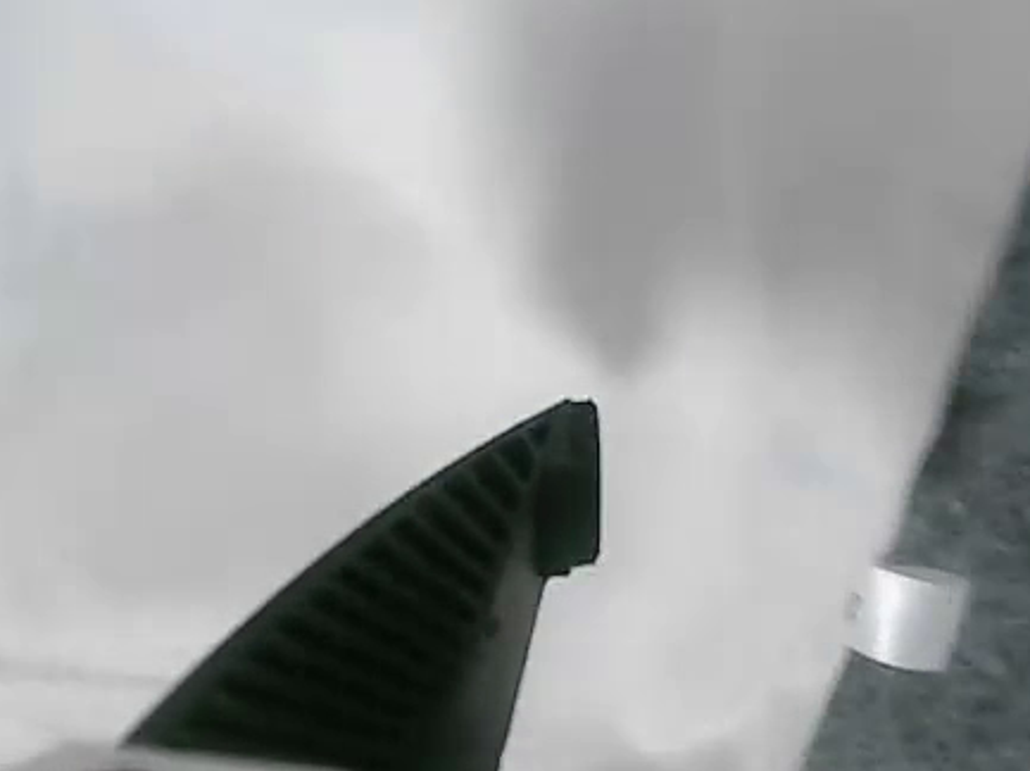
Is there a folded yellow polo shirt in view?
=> Nope.
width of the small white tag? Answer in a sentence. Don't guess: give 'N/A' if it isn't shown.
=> The small white tag has a width of 0.015 meters.
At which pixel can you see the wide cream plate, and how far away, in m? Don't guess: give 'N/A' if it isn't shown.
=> N/A
